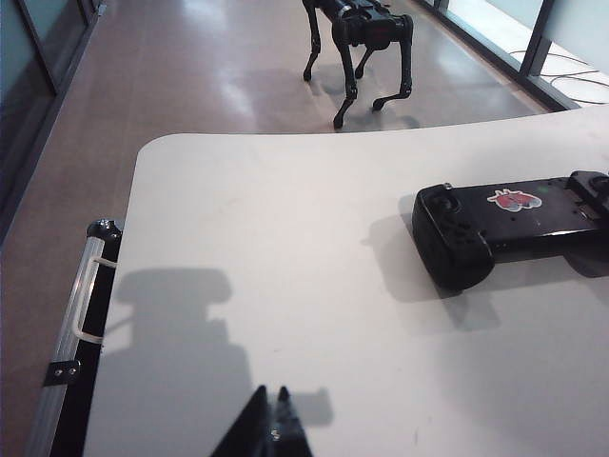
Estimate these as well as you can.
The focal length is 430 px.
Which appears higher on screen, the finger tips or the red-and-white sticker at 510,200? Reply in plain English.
In the picture, the red-and-white sticker at 510,200 appears higher than the finger tips.

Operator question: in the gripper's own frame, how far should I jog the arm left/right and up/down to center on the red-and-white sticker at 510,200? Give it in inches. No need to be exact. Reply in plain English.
To line the gripper up with the red-and-white sticker at 510,200 in its own frame, it should move 8 inches to the right and 4 inches down.

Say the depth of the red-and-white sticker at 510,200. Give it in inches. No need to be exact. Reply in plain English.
The depth of the red-and-white sticker at 510,200 is 17 inches.

